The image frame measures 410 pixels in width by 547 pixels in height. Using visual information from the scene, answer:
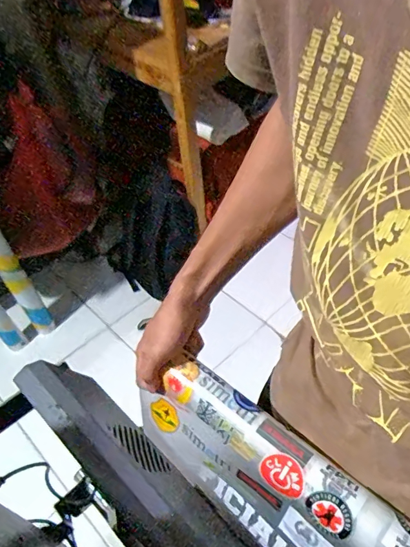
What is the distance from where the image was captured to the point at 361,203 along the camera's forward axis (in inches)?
9.98

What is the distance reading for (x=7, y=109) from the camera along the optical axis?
1140 millimetres

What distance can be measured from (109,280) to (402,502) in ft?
4.28

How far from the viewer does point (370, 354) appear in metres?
0.28

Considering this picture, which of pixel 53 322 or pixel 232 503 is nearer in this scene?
pixel 232 503

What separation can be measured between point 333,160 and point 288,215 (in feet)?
0.64

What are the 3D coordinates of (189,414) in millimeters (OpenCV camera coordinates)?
(-17, 163, 478)

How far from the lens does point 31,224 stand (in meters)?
1.28

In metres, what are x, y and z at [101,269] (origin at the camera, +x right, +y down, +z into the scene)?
(-0.370, -0.011, 1.562)

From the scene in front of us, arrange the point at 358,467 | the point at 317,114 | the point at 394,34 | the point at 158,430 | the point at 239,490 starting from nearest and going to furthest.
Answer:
the point at 394,34
the point at 317,114
the point at 358,467
the point at 239,490
the point at 158,430

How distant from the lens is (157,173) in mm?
1477

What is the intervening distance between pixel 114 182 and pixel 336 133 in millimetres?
1261

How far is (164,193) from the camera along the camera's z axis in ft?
4.90

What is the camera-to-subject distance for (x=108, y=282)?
5.151 ft

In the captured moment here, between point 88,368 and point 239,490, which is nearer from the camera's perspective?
point 239,490

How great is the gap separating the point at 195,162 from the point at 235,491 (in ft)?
3.39

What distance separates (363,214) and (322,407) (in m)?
0.26

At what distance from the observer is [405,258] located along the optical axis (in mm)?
254

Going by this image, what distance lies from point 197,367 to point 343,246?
273 millimetres

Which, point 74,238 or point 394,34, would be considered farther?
point 74,238

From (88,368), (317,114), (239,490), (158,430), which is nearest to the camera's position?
(317,114)

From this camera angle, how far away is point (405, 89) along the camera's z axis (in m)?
0.20

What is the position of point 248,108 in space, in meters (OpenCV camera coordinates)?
(0.147, -0.543, 1.418)
